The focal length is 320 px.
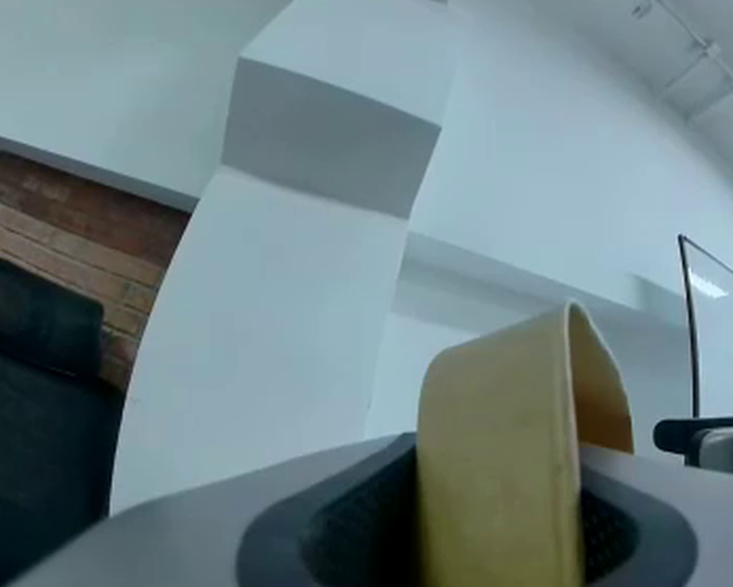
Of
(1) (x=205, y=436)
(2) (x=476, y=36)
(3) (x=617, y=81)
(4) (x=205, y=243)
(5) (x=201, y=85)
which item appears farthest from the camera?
(3) (x=617, y=81)

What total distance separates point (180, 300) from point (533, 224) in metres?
0.81

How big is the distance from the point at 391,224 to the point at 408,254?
0.15 metres

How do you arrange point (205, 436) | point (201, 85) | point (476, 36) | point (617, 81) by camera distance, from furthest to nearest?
point (617, 81) > point (476, 36) > point (201, 85) > point (205, 436)

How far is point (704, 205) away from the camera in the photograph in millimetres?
1009

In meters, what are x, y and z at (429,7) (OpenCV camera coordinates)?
(0.117, -0.760, 0.660)

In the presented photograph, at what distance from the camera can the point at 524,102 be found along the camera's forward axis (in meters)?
0.89

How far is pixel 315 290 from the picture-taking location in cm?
58.9

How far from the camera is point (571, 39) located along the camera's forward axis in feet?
3.76

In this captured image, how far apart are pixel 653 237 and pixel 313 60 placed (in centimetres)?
121.5

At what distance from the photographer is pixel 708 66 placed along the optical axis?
88.4 centimetres

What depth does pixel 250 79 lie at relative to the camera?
53.3 cm

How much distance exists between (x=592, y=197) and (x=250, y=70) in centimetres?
99.9

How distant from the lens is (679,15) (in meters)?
0.80

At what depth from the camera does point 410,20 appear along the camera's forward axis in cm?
62.7

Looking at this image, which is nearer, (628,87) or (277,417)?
(277,417)

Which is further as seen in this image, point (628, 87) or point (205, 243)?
point (628, 87)

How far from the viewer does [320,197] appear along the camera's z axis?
25.03 inches

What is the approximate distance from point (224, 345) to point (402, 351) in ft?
1.26

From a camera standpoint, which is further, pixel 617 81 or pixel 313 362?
pixel 617 81

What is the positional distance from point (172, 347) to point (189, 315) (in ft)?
0.20

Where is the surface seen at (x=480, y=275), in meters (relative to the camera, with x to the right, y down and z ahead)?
(0.292, -0.046, 0.788)

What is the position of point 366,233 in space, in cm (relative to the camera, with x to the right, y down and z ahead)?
(-0.2, -11.8, 63.0)
